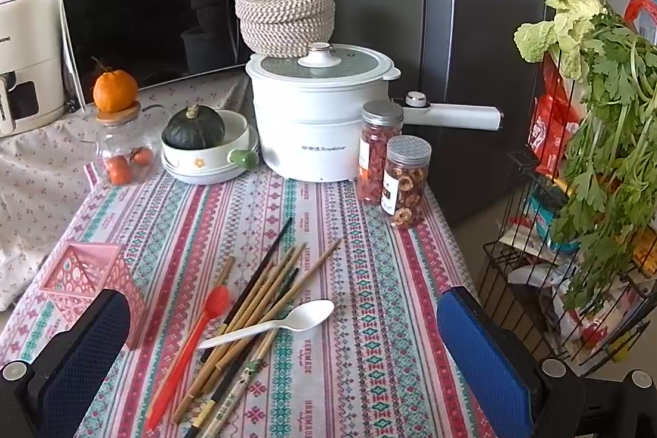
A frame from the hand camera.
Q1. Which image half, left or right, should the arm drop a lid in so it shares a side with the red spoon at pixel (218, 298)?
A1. Left

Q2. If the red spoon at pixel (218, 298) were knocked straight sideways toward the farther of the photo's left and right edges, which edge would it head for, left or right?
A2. Right

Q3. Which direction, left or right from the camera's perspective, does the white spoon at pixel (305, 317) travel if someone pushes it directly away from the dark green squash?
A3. Right

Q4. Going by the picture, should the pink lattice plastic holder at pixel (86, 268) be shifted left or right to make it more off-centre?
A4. Left

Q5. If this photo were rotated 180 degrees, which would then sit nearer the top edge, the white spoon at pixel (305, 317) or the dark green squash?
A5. The white spoon

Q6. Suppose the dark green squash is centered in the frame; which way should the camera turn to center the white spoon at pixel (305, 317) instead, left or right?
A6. Right

